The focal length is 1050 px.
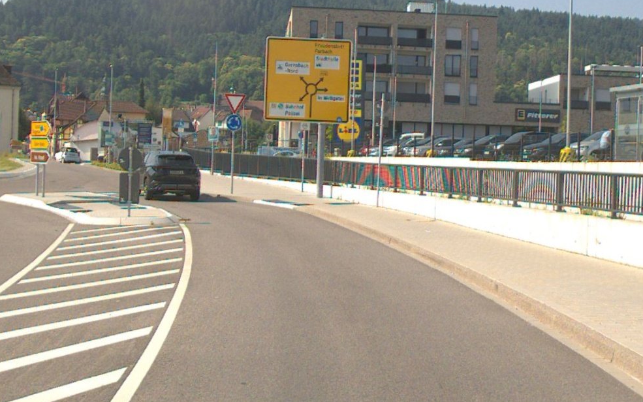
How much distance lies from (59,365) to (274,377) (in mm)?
1756

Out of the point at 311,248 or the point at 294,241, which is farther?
the point at 294,241

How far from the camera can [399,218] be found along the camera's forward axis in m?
26.8

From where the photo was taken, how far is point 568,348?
9.30 metres

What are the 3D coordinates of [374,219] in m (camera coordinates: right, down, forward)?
(1.31, 0.44, 25.97)

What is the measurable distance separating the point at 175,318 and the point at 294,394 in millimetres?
3678

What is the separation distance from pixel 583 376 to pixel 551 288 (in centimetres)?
497

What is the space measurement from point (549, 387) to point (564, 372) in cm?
66

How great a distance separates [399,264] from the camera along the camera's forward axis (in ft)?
55.9

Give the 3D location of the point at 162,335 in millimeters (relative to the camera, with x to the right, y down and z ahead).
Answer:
(-1445, 1168, 9691)

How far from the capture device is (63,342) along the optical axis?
9.26m

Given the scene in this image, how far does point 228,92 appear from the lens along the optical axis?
39.9 metres

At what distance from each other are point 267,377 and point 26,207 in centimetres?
2537

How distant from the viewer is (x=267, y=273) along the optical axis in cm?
1560

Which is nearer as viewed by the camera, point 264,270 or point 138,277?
point 138,277

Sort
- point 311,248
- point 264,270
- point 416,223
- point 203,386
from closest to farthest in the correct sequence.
point 203,386, point 264,270, point 311,248, point 416,223

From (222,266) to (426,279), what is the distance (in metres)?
3.46

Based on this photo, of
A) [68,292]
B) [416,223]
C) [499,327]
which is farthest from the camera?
[416,223]

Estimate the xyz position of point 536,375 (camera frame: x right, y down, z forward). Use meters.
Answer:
(1.64, 1.26, 7.97)

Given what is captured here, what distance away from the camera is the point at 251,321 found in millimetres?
10702

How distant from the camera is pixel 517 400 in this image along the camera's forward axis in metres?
7.15

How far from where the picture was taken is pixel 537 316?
11.3 meters

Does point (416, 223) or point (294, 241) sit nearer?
point (294, 241)
